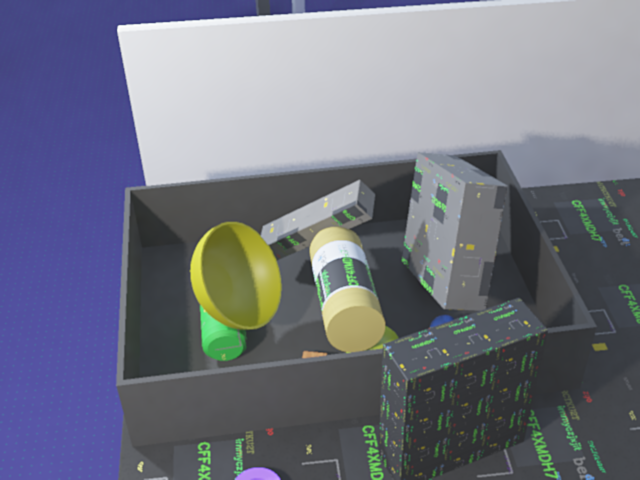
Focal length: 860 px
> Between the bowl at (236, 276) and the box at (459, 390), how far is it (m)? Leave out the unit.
0.40
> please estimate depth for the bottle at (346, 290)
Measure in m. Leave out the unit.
1.11
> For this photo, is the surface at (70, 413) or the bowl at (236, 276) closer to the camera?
bowl at (236, 276)
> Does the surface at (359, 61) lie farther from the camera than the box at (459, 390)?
yes
